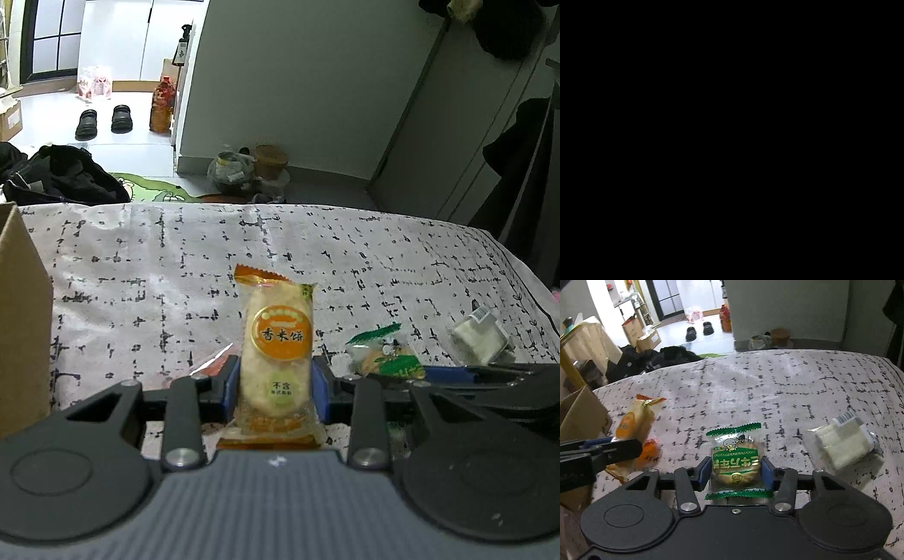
Going straight from point x=805, y=360 to the green-wrapped biscuit near x=735, y=463 covers 22cm.
From the lens, the green-wrapped biscuit near x=735, y=463 is about 13cm away.
Taking depth into account, point x=788, y=416 and point x=747, y=333 are 112cm apart.
From the viewpoint, point x=633, y=381 is farther than point x=670, y=419 by approximately 8cm.
Seen from the camera, point x=747, y=333 lies at a depth of 110cm.
From the viewpoint of this photo, point x=870, y=469 is 13cm away.
The camera's distance to point x=805, y=360 comes out to 25cm.
